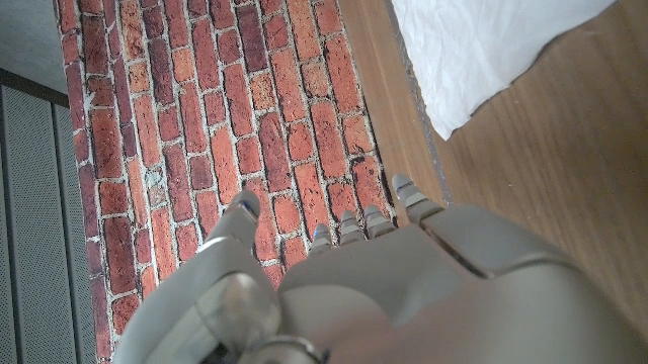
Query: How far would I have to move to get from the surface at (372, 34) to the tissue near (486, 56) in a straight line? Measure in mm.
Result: 279 mm
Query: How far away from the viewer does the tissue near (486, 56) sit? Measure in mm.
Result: 146 mm
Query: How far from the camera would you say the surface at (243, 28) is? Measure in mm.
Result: 603 mm
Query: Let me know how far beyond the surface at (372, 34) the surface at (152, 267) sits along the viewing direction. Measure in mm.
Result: 217 mm
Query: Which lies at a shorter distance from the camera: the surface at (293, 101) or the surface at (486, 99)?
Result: The surface at (486, 99)
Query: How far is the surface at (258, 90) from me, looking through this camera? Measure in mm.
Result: 581 mm
